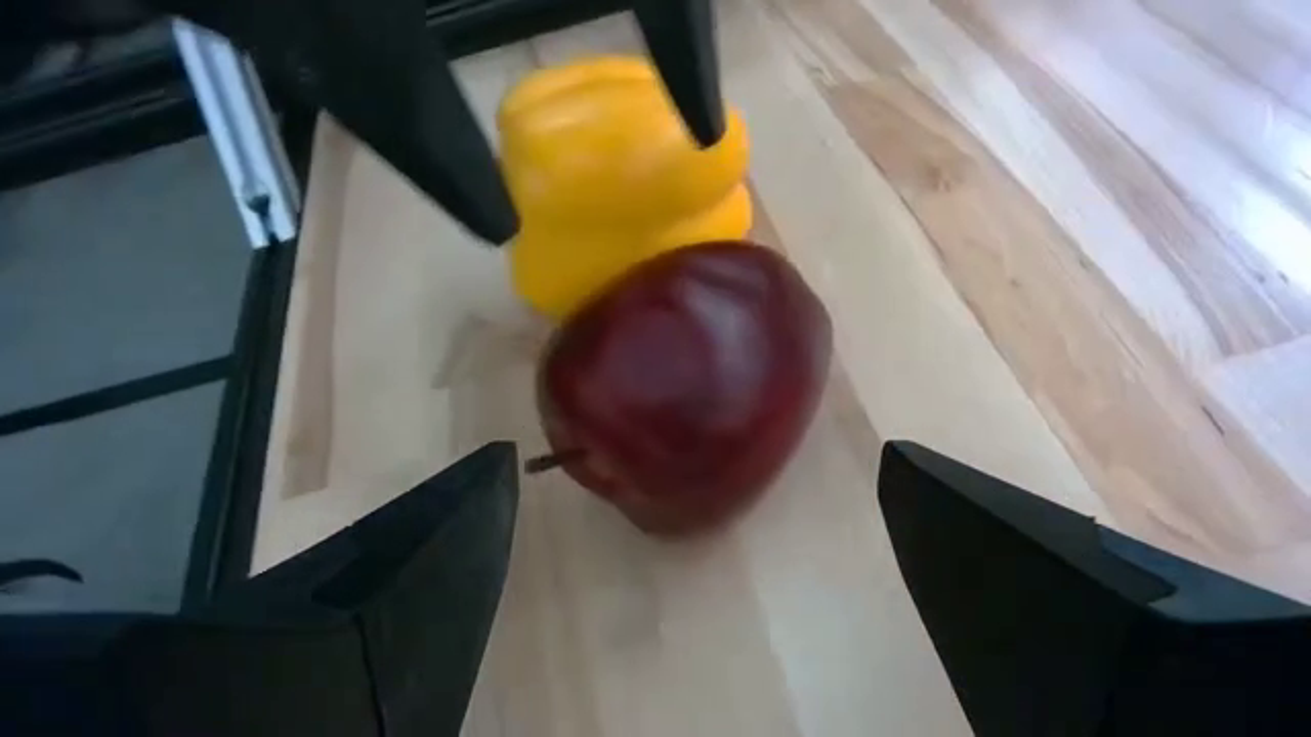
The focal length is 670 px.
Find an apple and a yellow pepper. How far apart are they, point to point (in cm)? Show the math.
Apple: pixel (685, 361), depth ≈ 14.0 cm
Yellow pepper: pixel (625, 195), depth ≈ 18.0 cm
Difference in the image plane ≈ 4.7 cm
Depth difference = 18.0 - 14.0 = 4.0 cm
Straight-line distance = sqrt(difference in the image plane^2 + depth difference^2) = sqrt(4.7^2 + 4.0^2) = 6.2 cm
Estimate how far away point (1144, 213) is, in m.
0.216
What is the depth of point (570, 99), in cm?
18.2
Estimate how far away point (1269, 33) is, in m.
0.255
